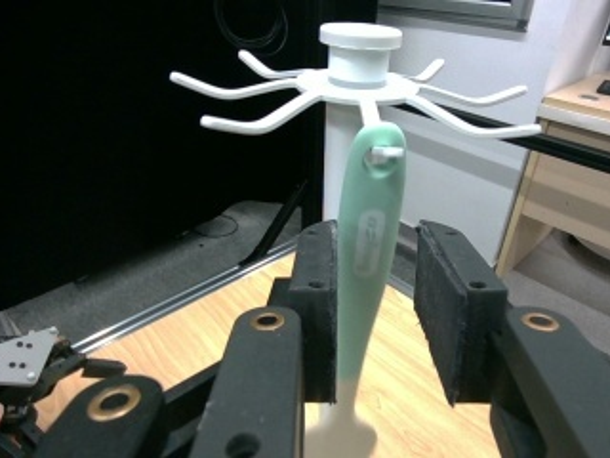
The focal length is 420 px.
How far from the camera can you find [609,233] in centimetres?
122.6

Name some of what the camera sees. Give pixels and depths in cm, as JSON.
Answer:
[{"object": "white rack", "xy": [359, 86], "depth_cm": 12.5}]

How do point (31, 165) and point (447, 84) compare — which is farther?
point (447, 84)

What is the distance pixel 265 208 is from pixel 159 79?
0.850 m

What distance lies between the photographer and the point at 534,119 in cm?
123.7

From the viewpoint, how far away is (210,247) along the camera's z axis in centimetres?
187.7

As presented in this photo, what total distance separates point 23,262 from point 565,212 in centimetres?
176.8

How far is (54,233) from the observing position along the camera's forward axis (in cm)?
142.0

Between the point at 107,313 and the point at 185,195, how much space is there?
52.6 centimetres

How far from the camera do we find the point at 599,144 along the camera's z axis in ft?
3.700

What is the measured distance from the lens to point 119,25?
127.4 centimetres

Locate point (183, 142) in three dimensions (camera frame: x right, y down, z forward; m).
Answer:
(-0.453, -0.329, 1.615)

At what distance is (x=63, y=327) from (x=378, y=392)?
130.0 cm

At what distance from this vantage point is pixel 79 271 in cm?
154.9

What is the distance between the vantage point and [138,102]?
142.1 cm

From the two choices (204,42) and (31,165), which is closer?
(31,165)

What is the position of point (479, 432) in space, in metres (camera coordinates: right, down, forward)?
(0.203, 0.236, 0.462)
